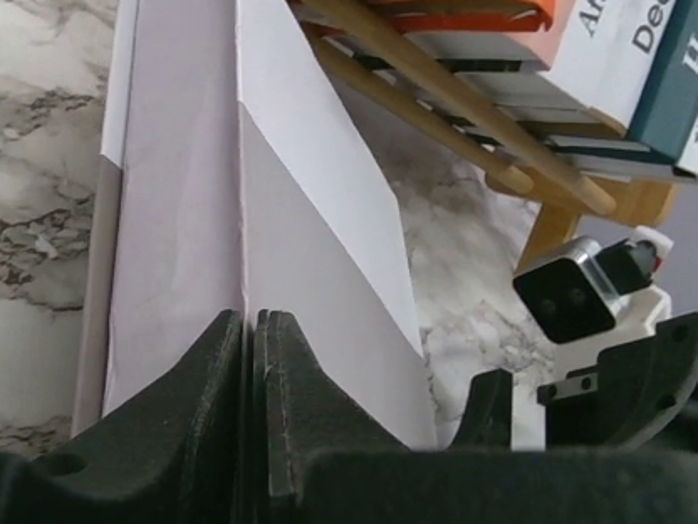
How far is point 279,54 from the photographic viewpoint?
22.6 cm

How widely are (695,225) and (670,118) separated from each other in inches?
16.01

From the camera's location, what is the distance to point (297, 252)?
0.645 feet

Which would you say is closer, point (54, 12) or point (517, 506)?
point (517, 506)

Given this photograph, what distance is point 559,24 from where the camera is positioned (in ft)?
1.113

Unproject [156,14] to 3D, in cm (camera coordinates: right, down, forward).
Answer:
(-5.8, -7.4, 21.1)

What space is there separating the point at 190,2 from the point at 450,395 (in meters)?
0.272

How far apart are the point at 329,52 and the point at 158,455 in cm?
36.9

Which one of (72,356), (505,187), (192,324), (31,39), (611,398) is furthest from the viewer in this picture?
(505,187)

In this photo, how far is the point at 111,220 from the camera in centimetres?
18.6

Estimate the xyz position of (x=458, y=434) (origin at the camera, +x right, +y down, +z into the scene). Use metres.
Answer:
(0.050, 0.080, 0.350)

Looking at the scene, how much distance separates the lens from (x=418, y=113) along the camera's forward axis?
18.75 inches

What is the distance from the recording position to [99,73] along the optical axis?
1.020ft

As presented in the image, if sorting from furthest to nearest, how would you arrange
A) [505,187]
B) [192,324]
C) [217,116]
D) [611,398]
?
[505,187], [611,398], [217,116], [192,324]

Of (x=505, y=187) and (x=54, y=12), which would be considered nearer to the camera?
(x=54, y=12)

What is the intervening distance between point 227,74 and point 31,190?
3.98 inches

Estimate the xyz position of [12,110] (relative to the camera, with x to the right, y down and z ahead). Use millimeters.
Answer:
(-127, -57, 261)

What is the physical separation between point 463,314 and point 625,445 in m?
0.225

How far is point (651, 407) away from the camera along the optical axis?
0.880ft

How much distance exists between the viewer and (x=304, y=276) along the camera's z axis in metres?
0.198

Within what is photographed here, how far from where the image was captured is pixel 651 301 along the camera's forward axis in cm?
34.5

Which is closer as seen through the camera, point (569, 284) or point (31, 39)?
point (31, 39)

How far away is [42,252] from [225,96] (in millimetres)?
98
